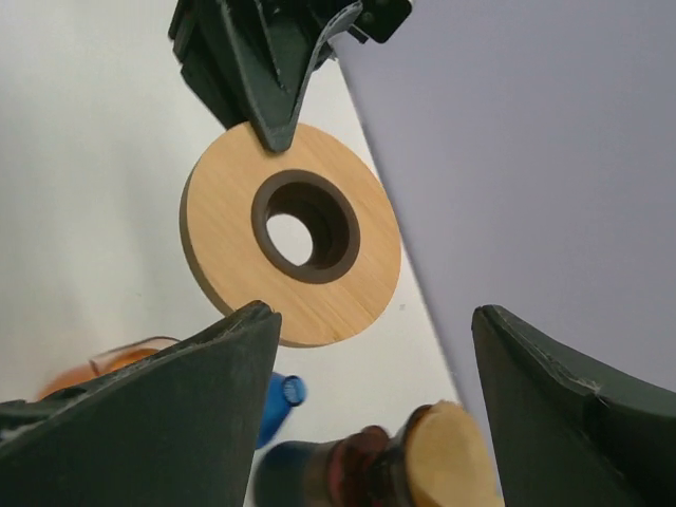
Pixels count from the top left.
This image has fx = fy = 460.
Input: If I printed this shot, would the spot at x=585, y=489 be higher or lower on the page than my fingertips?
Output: lower
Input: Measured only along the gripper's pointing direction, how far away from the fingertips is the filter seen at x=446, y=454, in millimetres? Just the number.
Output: 29
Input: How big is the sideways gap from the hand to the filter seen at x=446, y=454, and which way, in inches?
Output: right by 2
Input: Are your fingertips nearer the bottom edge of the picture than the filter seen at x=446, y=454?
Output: no
